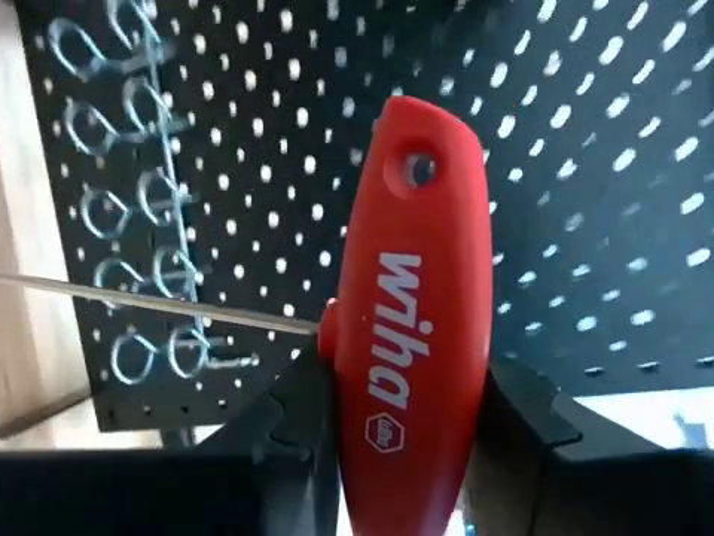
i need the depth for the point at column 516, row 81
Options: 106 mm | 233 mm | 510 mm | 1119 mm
233 mm
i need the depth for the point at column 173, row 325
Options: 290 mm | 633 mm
290 mm
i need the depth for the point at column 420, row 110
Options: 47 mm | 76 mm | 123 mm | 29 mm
76 mm
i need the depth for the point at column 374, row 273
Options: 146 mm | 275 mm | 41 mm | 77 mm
77 mm
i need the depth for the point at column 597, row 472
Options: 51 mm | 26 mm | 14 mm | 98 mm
51 mm
